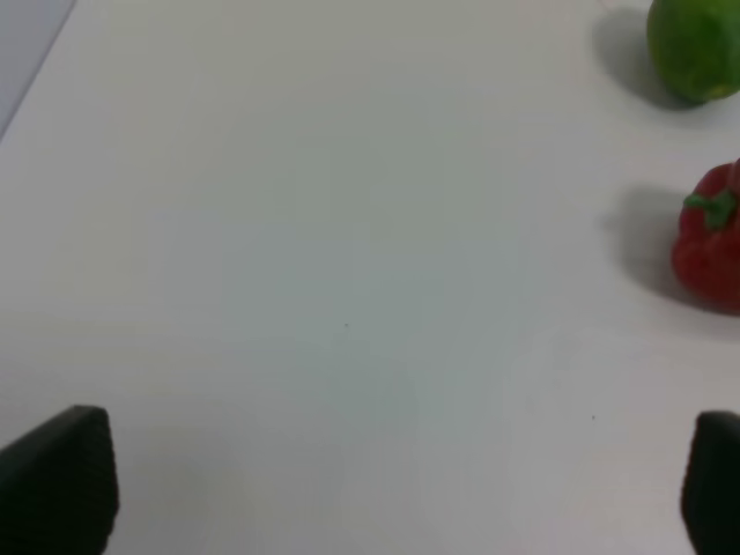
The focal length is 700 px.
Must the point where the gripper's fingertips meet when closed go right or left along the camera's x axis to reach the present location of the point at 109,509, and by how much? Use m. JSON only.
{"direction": "left", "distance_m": 0.049}

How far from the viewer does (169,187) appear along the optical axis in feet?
1.412

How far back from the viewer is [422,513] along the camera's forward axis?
0.340 metres

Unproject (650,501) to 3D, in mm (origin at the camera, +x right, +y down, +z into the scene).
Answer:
(134, 107, 346)

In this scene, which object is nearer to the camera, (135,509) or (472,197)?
(135,509)

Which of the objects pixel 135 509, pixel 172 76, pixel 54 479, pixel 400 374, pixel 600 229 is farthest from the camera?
pixel 172 76

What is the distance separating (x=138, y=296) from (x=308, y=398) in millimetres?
113

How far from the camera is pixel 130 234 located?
1.353ft

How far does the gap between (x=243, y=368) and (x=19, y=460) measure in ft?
0.916

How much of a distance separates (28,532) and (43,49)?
0.459 m

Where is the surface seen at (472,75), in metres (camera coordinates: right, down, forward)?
(0.067, -0.143, 0.490)

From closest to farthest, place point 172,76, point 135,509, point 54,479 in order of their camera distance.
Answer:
point 54,479 → point 135,509 → point 172,76

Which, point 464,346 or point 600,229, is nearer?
point 464,346

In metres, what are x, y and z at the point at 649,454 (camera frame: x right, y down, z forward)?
(0.138, 0.088, 0.358)

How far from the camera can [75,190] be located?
1.398 feet

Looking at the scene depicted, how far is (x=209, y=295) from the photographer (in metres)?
0.396

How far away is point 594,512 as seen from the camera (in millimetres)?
342

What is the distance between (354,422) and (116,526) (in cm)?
12.2

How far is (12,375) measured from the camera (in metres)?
0.367

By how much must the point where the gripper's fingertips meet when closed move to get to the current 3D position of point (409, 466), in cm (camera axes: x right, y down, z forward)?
(1.3, 6.2, 22.8)

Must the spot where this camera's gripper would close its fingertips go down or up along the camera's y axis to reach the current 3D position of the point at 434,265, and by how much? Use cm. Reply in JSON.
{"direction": "up", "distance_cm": 4.0}

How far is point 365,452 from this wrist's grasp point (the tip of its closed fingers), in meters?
0.238

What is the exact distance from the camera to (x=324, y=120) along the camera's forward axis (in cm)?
46.3

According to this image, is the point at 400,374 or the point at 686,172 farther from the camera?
the point at 686,172

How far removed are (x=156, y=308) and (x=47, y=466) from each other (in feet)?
0.984

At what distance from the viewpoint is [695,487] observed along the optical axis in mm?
121

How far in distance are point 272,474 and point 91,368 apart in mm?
112
